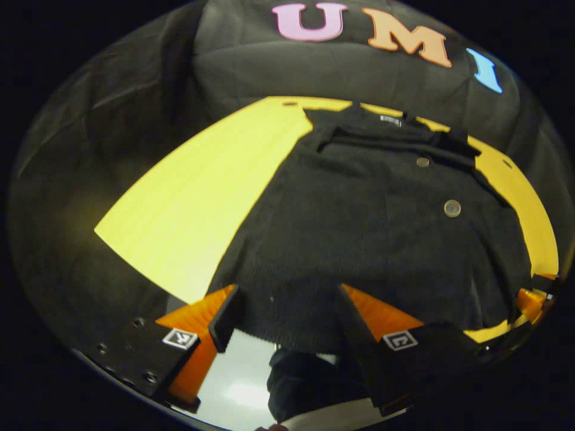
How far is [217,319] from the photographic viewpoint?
0.287 feet

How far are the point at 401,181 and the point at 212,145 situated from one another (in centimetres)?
35.7

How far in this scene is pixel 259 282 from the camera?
156mm

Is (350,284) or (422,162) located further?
(422,162)

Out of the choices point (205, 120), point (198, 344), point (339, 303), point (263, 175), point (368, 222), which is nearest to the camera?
point (198, 344)

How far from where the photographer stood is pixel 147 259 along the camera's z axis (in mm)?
176

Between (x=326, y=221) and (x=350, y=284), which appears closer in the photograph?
(x=350, y=284)

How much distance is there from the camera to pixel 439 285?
0.13 m

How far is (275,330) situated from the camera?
12.5cm

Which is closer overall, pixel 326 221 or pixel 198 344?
pixel 198 344

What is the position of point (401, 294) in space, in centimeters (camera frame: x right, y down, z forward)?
(10.0, 7.9, 13.3)

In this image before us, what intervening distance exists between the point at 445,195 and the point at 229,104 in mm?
972

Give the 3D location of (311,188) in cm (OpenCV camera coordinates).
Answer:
(3.1, -3.9, 23.8)

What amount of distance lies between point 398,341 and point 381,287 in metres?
0.09

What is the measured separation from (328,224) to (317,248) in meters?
0.04

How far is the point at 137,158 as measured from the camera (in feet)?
1.63

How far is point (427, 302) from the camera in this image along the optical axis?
0.392 ft

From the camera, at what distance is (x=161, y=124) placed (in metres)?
0.57

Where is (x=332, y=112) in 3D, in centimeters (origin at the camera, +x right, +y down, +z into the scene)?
(10.9, -29.0, 39.9)

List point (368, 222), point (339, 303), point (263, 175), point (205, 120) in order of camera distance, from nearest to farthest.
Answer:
point (339, 303) < point (368, 222) < point (263, 175) < point (205, 120)

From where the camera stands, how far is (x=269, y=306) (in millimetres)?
140

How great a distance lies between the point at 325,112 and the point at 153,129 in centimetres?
64.6

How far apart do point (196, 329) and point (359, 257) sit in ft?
0.49
